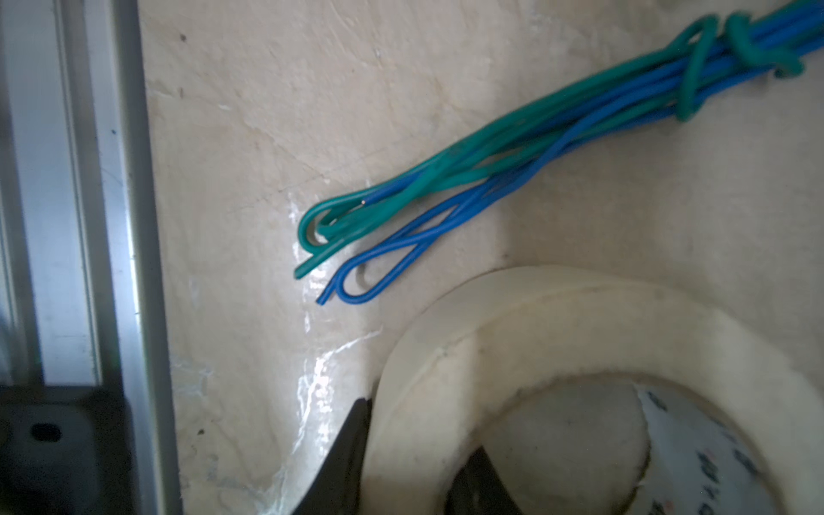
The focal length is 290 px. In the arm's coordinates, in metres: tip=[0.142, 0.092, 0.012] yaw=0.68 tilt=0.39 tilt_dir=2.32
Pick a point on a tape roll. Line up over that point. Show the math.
Tape roll: at (533, 328)
Where the gripper would land: (409, 416)
Error right in the image ~ 0.026 m
Error up in the image ~ 0.039 m
Image right, in the arm's axes = (cos(yaw), sin(yaw)) = (cos(0.68), sin(0.68)) = (0.778, 0.629)
Image up, in the arm's axes = (-sin(yaw), cos(yaw)) = (-0.629, 0.778)
Move = error right * image right + error up * image up = 0.026 * (0.778, 0.629) + 0.039 * (-0.629, 0.778) = (-0.004, 0.047) m
Target = tip + move = (0.142, 0.092) + (-0.004, 0.047) = (0.138, 0.139) m
Length of the move = sqrt((-0.004)**2 + 0.047**2) = 0.047 m
Lined up to begin with (within 0.02 m)? 0.047 >= 0.02, so no
